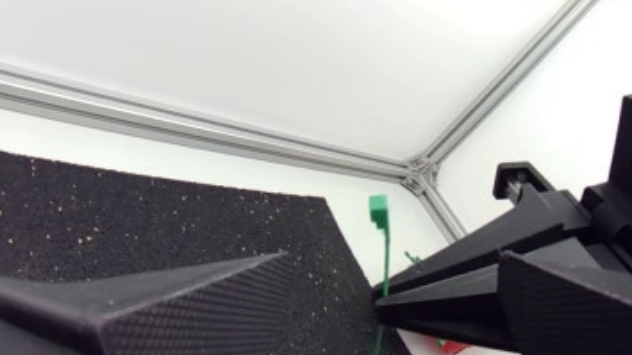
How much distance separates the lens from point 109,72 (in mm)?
488

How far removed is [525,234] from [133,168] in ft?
1.560

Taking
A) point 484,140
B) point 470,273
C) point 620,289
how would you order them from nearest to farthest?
point 620,289 → point 470,273 → point 484,140

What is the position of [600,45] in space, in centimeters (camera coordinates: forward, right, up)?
(68.4, 60.7, 28.7)

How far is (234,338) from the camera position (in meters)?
0.078

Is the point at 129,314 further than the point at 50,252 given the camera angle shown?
No

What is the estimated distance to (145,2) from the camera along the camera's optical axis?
436 millimetres

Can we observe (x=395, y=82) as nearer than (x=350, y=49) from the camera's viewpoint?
No

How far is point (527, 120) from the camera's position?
80.8 cm

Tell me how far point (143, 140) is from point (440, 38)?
1.736 ft

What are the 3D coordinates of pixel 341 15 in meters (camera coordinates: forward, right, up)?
(0.568, 0.033, 0.241)

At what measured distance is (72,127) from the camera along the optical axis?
461mm

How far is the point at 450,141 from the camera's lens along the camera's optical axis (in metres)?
0.918

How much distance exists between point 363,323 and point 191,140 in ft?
1.175

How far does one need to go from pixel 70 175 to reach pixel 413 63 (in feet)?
1.939

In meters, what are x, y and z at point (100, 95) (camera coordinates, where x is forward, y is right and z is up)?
(0.480, -0.292, 0.102)

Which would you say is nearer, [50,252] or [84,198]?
[50,252]

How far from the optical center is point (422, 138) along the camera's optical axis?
0.915 metres

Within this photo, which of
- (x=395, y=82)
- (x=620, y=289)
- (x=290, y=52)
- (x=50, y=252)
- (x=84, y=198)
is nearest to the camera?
(x=620, y=289)

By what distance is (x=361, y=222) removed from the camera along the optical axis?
2.415ft

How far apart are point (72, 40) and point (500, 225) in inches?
20.22

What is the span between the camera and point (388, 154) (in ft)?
2.996

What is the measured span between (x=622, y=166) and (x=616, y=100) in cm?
73.7
